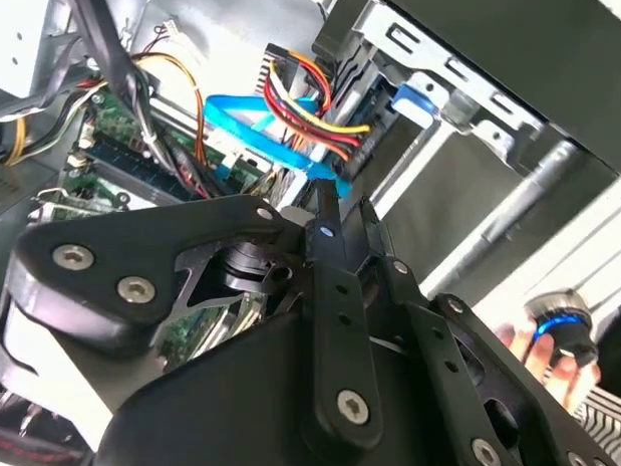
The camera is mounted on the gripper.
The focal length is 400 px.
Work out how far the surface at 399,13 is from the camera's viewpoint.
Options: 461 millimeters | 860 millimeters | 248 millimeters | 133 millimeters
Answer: 133 millimeters
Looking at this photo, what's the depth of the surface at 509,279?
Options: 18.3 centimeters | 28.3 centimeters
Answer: 18.3 centimeters
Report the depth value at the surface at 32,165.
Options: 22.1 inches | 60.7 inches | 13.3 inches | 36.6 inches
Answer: 13.3 inches
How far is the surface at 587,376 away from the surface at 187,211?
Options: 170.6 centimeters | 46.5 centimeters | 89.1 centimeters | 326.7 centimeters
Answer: 46.5 centimeters
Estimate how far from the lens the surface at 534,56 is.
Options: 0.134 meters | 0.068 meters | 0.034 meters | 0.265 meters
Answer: 0.134 meters
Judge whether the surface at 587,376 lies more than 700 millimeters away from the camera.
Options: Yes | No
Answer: No
